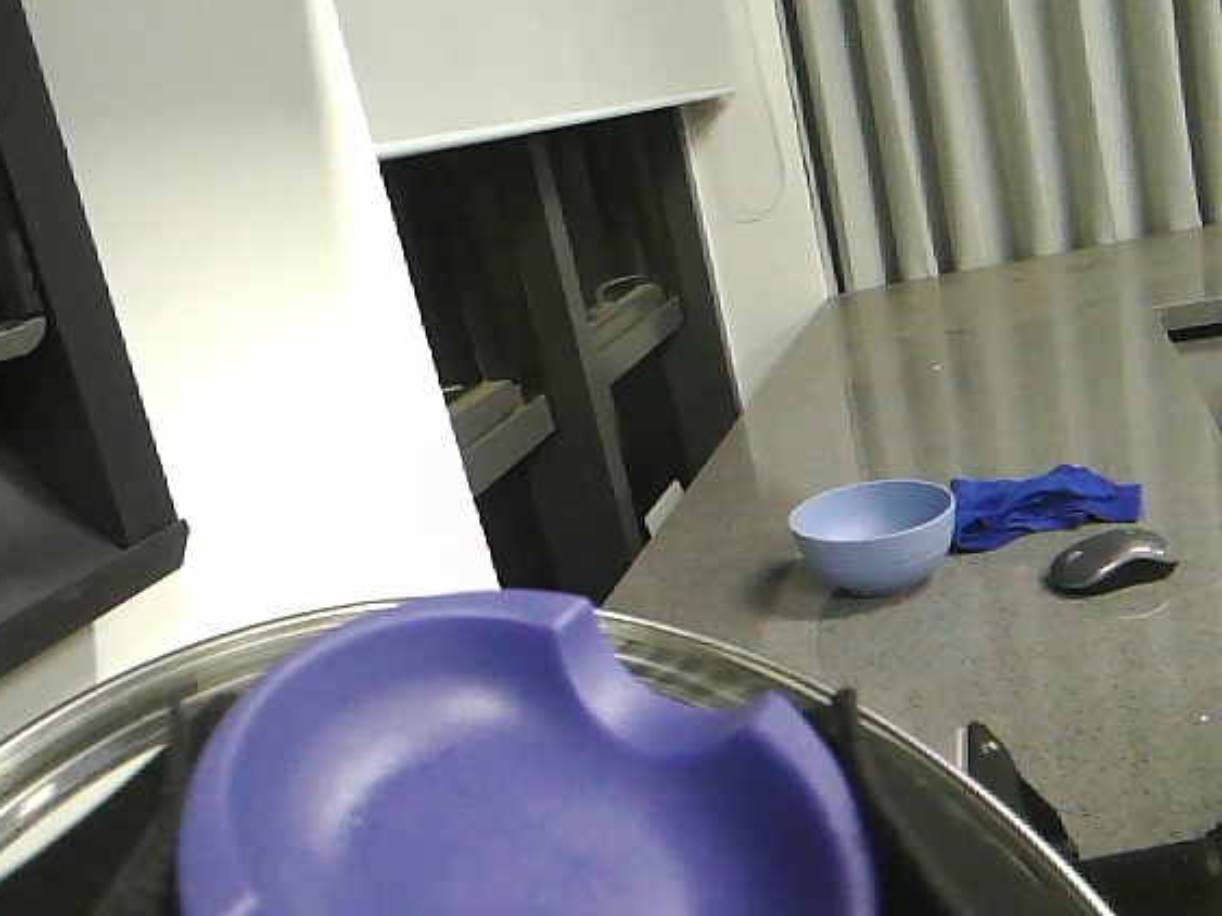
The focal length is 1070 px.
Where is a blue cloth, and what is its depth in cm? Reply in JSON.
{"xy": [997, 511], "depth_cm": 102.4}
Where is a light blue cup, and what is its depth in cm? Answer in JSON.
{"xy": [871, 537], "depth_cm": 101.6}
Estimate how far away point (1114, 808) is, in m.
0.640
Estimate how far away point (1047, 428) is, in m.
1.281
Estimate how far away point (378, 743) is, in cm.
9.4
